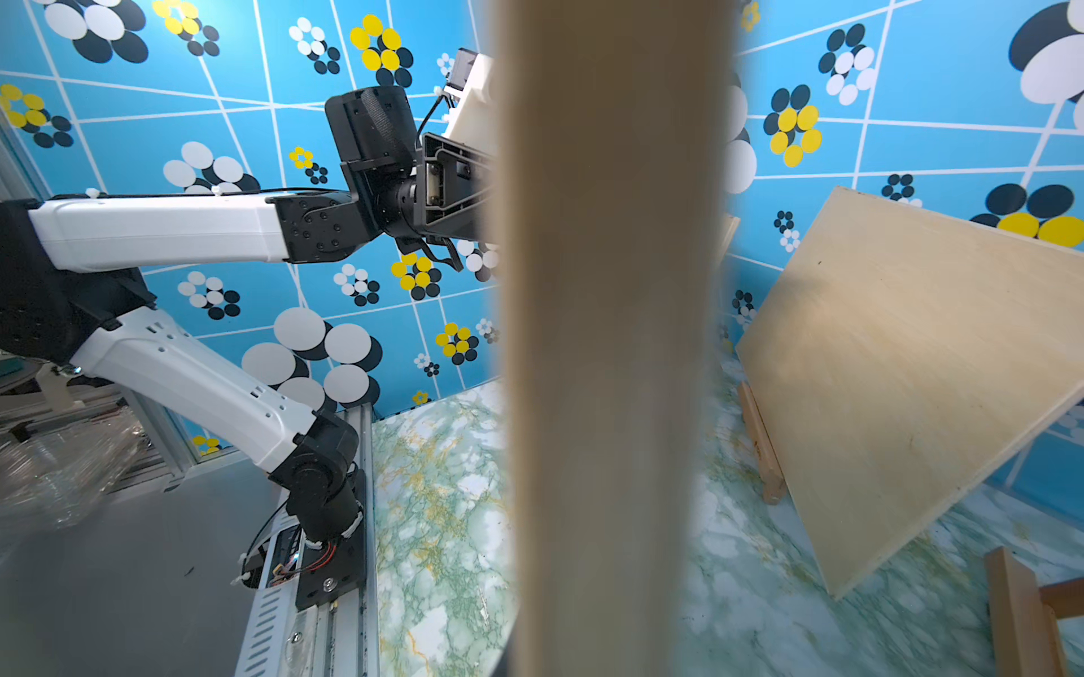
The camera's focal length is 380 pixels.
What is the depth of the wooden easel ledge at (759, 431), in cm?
55.8
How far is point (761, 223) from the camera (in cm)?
70.1
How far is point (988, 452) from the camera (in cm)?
25.6
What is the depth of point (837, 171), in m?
0.574
